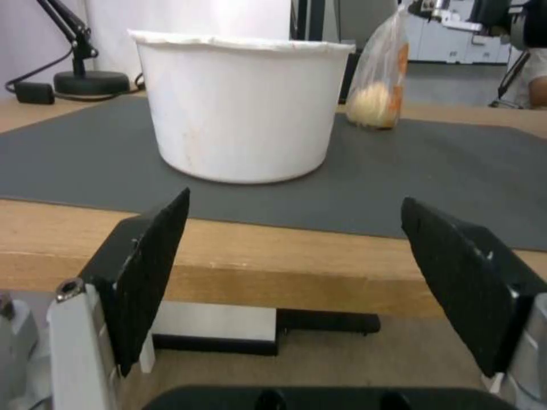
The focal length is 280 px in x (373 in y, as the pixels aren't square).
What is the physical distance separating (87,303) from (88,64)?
85.8 centimetres

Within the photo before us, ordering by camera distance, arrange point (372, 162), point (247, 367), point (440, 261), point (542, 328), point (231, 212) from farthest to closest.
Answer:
point (247, 367) → point (372, 162) → point (231, 212) → point (440, 261) → point (542, 328)

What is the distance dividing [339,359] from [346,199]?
98.4cm

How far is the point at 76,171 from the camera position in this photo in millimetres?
265

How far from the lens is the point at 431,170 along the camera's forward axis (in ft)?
1.06

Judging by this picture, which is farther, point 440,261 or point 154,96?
point 154,96

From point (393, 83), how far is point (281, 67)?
29.2 centimetres

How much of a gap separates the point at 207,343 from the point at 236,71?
1.03 m

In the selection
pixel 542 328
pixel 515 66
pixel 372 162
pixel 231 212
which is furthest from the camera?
pixel 515 66

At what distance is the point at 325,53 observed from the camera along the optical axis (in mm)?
231

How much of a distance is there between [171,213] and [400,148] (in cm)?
35.6

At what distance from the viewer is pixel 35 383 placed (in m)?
0.07

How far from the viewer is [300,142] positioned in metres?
0.26

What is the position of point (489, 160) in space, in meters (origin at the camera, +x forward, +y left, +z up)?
(0.370, -0.293, 0.044)

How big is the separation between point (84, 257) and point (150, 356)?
1.01 metres

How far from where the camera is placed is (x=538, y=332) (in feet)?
0.22

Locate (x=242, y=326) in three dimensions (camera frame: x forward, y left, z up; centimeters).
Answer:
(107.9, 11.8, -35.8)

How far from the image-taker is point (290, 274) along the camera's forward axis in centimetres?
17.2

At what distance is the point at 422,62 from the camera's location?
2772mm

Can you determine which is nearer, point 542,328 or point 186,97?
point 542,328

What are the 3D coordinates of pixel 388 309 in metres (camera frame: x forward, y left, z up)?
(0.178, -0.075, -0.051)

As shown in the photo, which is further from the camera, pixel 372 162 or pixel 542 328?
pixel 372 162

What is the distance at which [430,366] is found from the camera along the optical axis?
109.2cm
